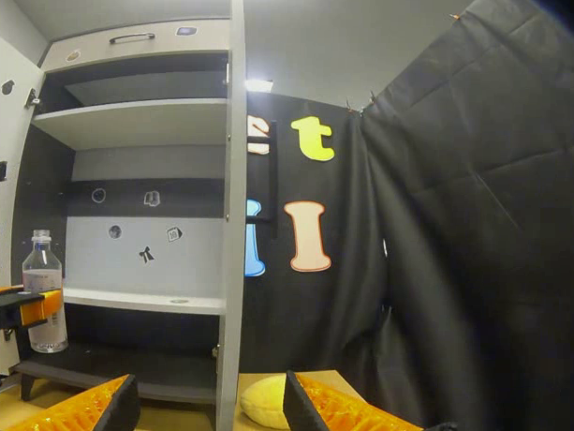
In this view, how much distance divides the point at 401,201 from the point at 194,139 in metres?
0.795

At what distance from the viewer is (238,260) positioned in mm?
266

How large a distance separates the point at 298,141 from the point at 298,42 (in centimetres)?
65.7

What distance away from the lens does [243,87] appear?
29.2 centimetres

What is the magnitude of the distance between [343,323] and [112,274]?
85.2 cm

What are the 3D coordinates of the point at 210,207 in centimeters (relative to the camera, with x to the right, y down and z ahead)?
(-19.7, -2.5, 76.4)

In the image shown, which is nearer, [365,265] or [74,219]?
[74,219]

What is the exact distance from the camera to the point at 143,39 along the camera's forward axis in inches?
20.76

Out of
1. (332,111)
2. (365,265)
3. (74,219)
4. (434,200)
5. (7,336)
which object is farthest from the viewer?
(332,111)

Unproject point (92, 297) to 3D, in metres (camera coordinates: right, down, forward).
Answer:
(-0.361, 0.171, 0.459)

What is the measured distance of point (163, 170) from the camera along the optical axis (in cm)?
74.8

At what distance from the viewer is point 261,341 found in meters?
0.993

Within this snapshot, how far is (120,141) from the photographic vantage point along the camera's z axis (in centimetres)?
67.4

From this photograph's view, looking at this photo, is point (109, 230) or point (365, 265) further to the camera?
point (365, 265)

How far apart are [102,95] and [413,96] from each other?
104.7cm

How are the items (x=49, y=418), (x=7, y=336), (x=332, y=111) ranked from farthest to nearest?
(x=332, y=111), (x=7, y=336), (x=49, y=418)

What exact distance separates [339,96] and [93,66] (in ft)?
3.932

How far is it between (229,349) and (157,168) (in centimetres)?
63.9

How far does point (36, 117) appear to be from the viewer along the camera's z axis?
457 millimetres

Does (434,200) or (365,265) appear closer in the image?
(434,200)

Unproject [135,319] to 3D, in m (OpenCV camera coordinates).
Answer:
(-0.450, 0.357, 0.774)

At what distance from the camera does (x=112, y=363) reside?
594 mm

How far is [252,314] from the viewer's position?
1002 millimetres
